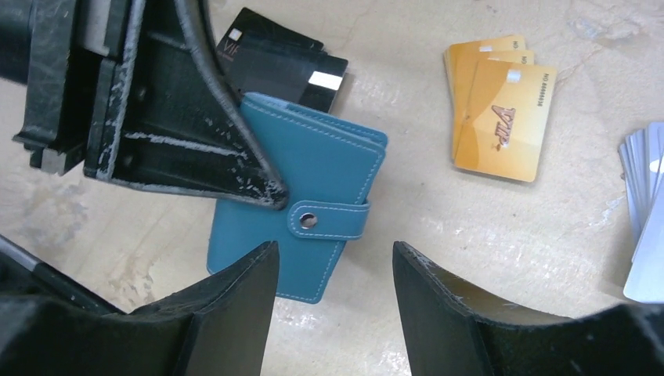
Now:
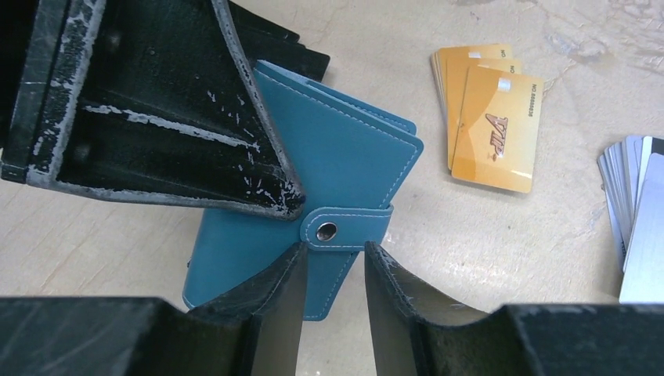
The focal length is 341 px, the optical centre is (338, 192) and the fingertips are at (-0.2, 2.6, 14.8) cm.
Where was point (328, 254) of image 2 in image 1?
[313, 241]
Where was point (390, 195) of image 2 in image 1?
[363, 193]
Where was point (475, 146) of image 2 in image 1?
[479, 136]
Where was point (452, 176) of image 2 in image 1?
[456, 166]
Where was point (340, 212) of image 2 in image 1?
[318, 205]
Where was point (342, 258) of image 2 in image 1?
[328, 245]
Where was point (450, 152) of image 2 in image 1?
[454, 143]
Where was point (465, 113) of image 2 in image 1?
[471, 105]
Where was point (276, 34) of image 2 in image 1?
[304, 44]
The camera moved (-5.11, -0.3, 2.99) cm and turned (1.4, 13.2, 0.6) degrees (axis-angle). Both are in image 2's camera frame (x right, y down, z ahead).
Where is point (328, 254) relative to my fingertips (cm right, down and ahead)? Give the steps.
Match in image 1: (313, 241)
Lens distortion: small
Without the rotation = (313, 241) rotated by (-1.4, -13.2, -0.6) degrees = (232, 253)
Parallax in x = 232 - 328 = -96 px
Pixels from centre = 232 - 338 = -106 px
Depth = (focal length · move right - pixels from centre · move ahead) / parallax = (341 · (-5.11) - (-106) · 2.99) / (-96) = (-1742.51 - (-316.94)) / (-96) = -1425.57 / (-96) = 14.8 cm
Right of the camera = (x - centre x) · depth / focal length = (328 - 338) · 14.8 / 341 = -0.4 cm
Down from the camera = (y - centre y) · depth / focal length = (254 - 192) · 14.8 / 341 = 2.7 cm
From the fingertips = (right, down, depth) - fingertips = (-0.4, 2.7, 14.8) - (-0.2, 2.6, 14.8) = (-0.2, 0.1, 0.0) cm
If I closed now, would that point be between the fingertips? yes
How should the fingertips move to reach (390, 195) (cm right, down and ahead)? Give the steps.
Match in image 1: (363, 193)
Lens distortion: small
Without the rotation = (363, 193) rotated by (-1.4, -13.2, -0.6) degrees = (284, 202)
Parallax in x = 284 - 390 = -106 px
Pixels from centre = 284 - 338 = -54 px
Depth = (focal length · move right - pixels from centre · move ahead) / parallax = (341 · (-5.11) - (-54) · 2.99) / (-106) = (-1742.51 - (-161.46)) / (-106) = -1581.05 / (-106) = 14.9 cm
Right of the camera = (x - centre x) · depth / focal length = (390 - 338) · 14.9 / 341 = 2.3 cm
Down from the camera = (y - centre y) · depth / focal length = (195 - 192) · 14.9 / 341 = 0.1 cm
From the fingertips = (right, down, depth) - fingertips = (2.3, 0.1, 14.9) - (-0.2, 2.6, 14.8) = (2.5, -2.5, 0.1) cm
If I closed now, would that point be between the fingertips? no
